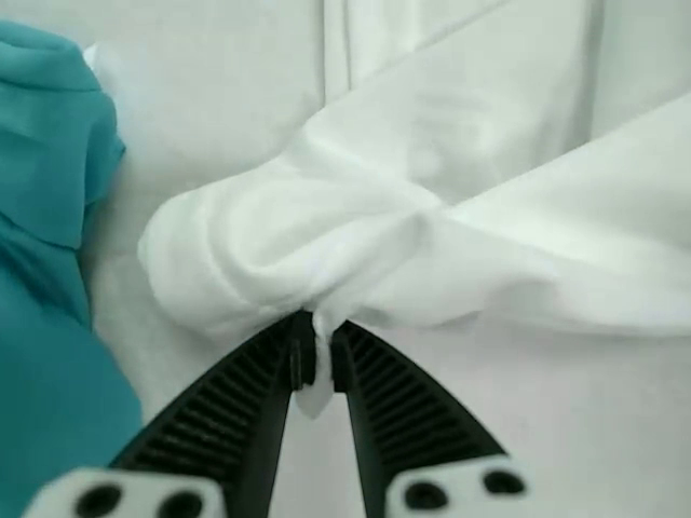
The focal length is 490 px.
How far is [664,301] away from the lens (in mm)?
139

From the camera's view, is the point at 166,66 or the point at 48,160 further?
the point at 166,66

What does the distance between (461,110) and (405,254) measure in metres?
0.044

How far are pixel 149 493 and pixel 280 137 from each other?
106mm

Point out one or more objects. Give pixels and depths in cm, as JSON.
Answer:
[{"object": "teal shirt", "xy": [49, 239], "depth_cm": 13.4}]

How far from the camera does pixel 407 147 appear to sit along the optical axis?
143mm

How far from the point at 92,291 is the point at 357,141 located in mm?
105

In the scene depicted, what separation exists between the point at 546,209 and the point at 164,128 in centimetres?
11.7

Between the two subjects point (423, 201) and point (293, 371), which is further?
point (423, 201)

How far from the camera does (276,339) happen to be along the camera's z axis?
0.120 metres

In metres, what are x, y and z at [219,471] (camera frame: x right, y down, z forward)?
(-0.021, 0.035, 0.081)

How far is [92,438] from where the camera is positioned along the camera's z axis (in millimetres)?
154

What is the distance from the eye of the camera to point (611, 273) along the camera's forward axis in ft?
0.461

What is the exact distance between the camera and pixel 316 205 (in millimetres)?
140

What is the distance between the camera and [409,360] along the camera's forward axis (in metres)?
0.109

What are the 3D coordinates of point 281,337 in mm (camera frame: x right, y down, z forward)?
(-16, 20, 121)

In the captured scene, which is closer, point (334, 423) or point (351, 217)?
point (351, 217)

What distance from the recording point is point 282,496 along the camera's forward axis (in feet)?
0.588
